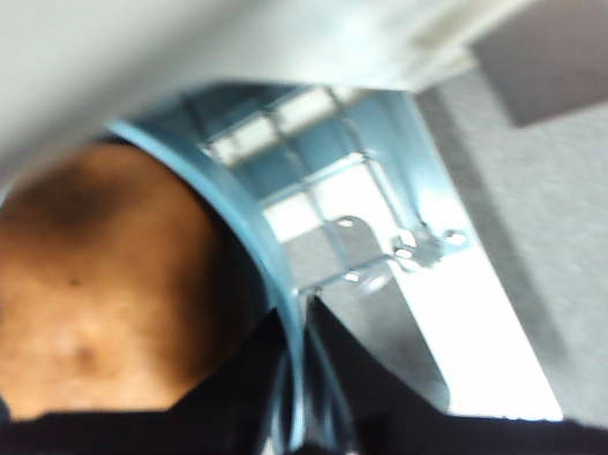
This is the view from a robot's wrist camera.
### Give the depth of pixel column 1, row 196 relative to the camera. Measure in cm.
13.7

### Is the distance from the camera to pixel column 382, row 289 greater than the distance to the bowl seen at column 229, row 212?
yes

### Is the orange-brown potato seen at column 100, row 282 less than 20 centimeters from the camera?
yes

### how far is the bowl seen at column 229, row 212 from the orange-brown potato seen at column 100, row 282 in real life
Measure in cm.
3.0

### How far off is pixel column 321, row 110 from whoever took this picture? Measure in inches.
7.6

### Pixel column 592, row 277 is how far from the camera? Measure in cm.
21.8

